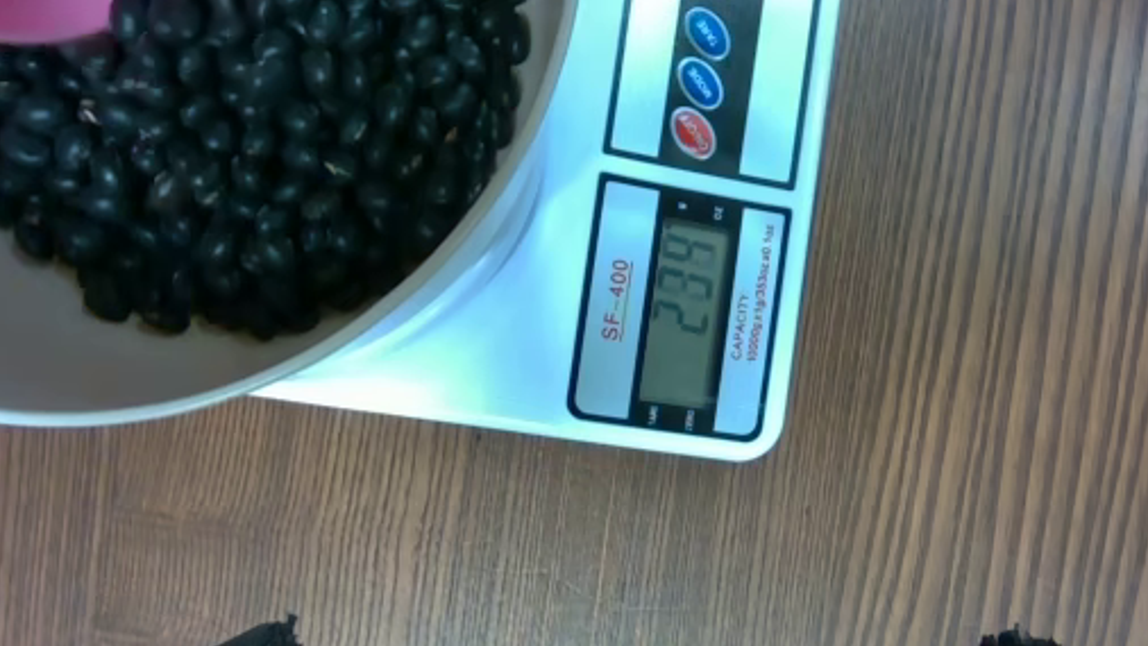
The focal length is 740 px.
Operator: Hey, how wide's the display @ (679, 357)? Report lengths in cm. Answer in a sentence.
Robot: To fit around the display @ (679, 357), the fingers should spread 1.8 cm.
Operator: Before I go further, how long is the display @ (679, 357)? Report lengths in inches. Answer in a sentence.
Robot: Based on the photo, the length of the display @ (679, 357) is estimated at 2.0 in.
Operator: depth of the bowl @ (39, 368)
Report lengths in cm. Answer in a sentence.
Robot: The depth of the bowl @ (39, 368) is 14.3 cm.
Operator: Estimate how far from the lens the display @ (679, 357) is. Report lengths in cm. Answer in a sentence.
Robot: In this image, the depth of the display @ (679, 357) is roughly 20.5 cm.
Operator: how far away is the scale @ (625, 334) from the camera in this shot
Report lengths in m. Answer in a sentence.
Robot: From the viewpoint of this photo, the scale @ (625, 334) is 0.202 m away.
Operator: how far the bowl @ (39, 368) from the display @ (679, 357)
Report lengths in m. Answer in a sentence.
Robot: A string stretched from the bowl @ (39, 368) to the display @ (679, 357) would measure 0.141 m.
